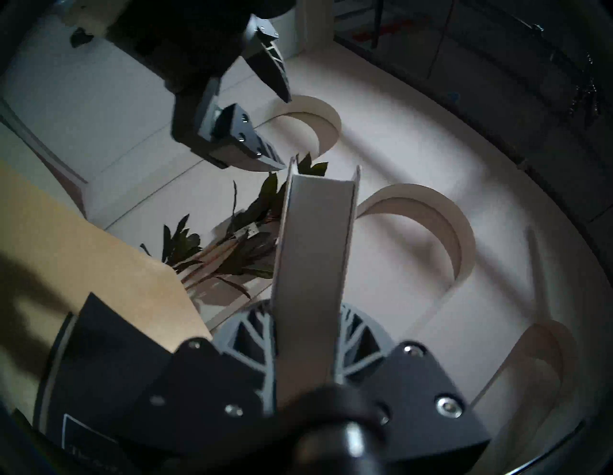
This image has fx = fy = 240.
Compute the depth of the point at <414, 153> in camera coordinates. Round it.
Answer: ~1.69 m.
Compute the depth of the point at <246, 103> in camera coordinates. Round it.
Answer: ~2.02 m.
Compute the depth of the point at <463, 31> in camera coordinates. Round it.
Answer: ~2.25 m.
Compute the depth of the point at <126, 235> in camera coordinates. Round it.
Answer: ~1.74 m.
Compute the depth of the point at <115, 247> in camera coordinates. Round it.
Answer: ~0.39 m.
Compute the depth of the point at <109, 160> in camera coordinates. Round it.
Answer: ~1.82 m.
